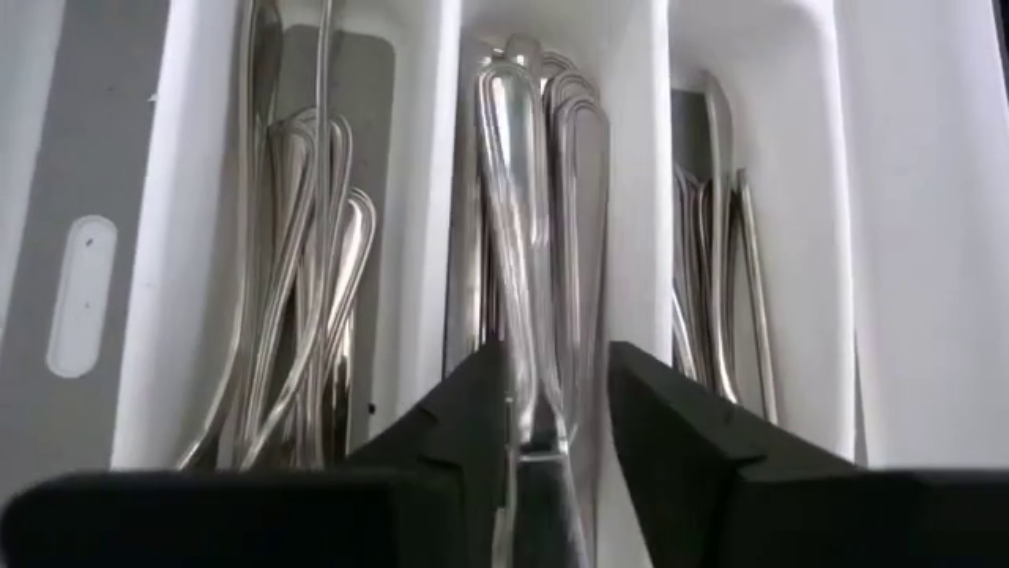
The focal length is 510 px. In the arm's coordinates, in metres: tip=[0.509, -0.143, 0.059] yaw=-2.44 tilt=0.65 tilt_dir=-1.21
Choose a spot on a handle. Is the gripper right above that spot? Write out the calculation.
Handle: pixel (541, 472)
Where the gripper would land: (509, 379)
Gap right in the image ~ 0.009 m
Gap up in the image ~ -0.025 m
Image right, in the arm's axes = (cos(yaw), sin(yaw)) = (cos(-2.44), sin(-2.44)) = (-0.764, -0.645)
Image up, in the arm's axes = (-sin(yaw), cos(yaw)) = (0.645, -0.764)
Move = gap right * image right + gap up * image up = 0.009 * (-0.764, -0.645) + (-0.025) * (0.645, -0.764) = (-0.023, 0.013) m
Goal = tip + move = (0.509, -0.143) + (-0.023, 0.013) = (0.486, -0.130) m
Distance to move = sqrt((-0.023)**2 + 0.013**2) = 0.026 m
Lined up (within 0.02 m)? 0.026 >= 0.02, so no
